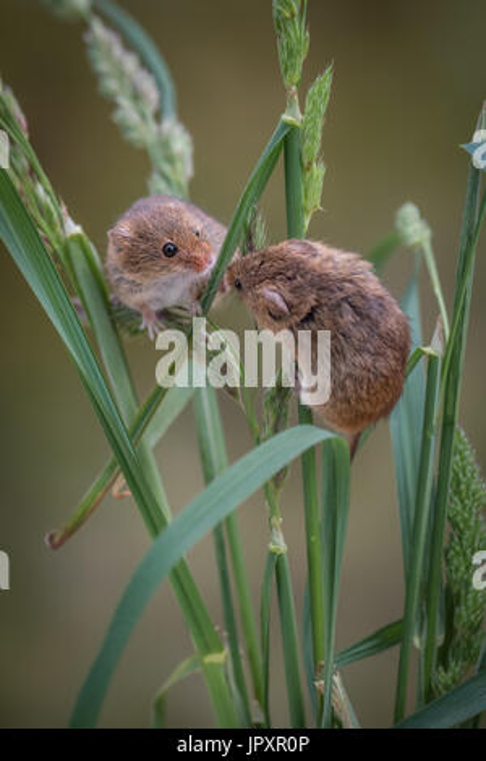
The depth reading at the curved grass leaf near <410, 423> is 29 cm.
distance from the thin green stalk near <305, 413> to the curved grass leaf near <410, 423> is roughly 5 cm
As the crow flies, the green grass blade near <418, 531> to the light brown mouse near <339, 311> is 5 cm.
